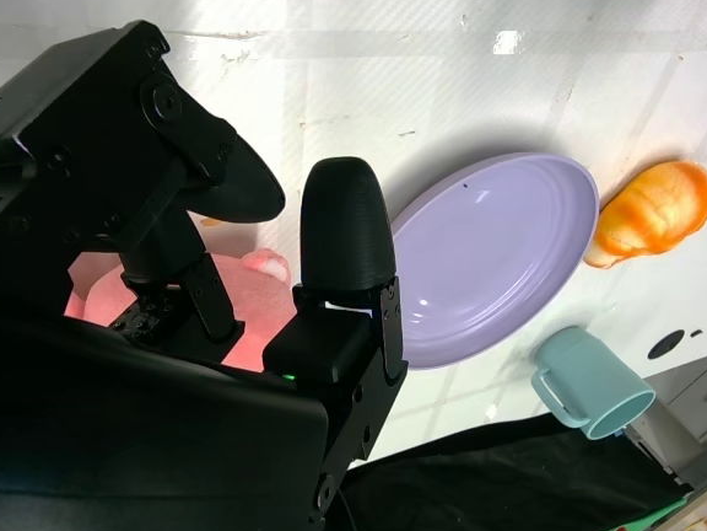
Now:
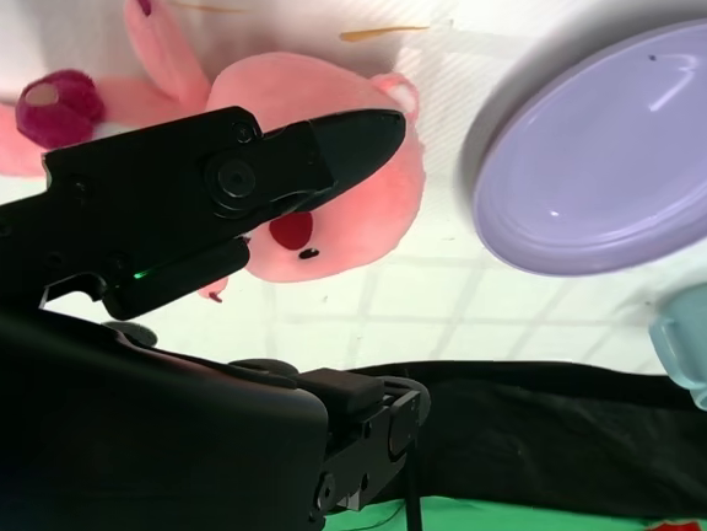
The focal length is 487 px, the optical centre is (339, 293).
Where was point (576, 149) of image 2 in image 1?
[429, 262]
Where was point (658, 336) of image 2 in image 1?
[540, 386]
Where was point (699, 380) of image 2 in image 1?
[583, 417]
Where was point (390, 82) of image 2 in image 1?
[260, 259]
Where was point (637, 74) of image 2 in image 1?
[459, 199]
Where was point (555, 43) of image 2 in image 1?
[389, 191]
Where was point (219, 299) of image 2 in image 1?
hidden
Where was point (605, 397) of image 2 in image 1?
[514, 438]
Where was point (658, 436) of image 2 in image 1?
[567, 459]
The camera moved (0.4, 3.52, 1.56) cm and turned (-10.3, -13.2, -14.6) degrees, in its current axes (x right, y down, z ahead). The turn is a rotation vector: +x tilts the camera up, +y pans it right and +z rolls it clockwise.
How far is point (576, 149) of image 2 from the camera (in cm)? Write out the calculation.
Same point in image 1: (429, 262)
Lens distortion: small
With the camera's turn undone = (429, 262) rotated by (10.3, 13.2, 14.6) degrees = (573, 209)
Disparity in y = 209 − 149 = 60 px
Pixels from centre = 209 − 293 = -84 px
Depth = (focal length × move down − pixels from centre × move ahead) ÷ disparity = (487 × 3.52 − (-84) × 1.56) ÷ 60 = (1714.24 − (-131.04)) ÷ 60 = 1845.28 ÷ 60 = 30.8 cm
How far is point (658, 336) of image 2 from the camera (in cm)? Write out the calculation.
Same point in image 1: (540, 386)
Lens distortion: small
With the camera's turn undone = (540, 386) rotated by (10.3, 13.2, 14.6) degrees = (655, 371)
Disparity in y = 371 − 336 = 35 px
Pixels from centre = 371 − 293 = 78 px
Depth = (focal length × move down − pixels from centre × move ahead) ÷ disparity = (487 × 3.52 − 78 × 1.56) ÷ 35 = (1714.24 − 121.68) ÷ 35 = 1592.56 ÷ 35 = 45.5 cm
